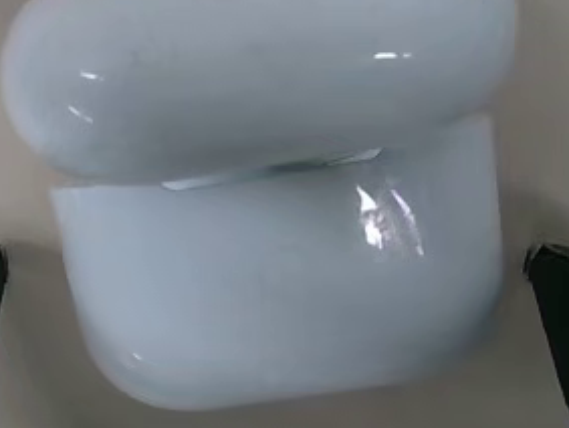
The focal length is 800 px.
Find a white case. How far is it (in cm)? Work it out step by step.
Position in the image: (275, 180)
Endpoints: (57, 211), (490, 134)
Size in pixels = √((490 - 57)² + (211 - 134)²) = 440 px
Real size ≈ 4.9 cm
Depth = focal length · real size / size in pixels = 800 · 4.9 / 440 = 8.9 cm
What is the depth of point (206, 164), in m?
0.076
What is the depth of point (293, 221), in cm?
8.5
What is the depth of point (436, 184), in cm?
8.5
